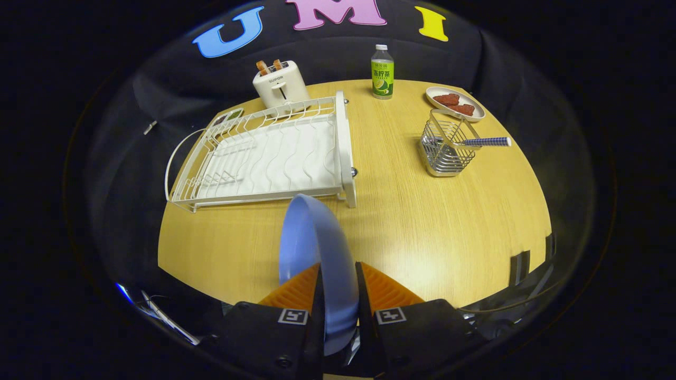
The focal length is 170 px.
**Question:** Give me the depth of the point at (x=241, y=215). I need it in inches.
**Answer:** 11.9

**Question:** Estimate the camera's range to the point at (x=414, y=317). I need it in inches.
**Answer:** 2.2

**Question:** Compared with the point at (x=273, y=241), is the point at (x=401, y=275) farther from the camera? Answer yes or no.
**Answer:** No

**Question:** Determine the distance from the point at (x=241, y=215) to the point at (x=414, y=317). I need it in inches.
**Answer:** 13.4

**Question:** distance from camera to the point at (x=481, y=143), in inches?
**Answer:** 7.2

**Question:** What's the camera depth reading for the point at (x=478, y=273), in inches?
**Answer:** 7.8

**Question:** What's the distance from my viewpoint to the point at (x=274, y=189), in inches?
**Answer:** 12.2

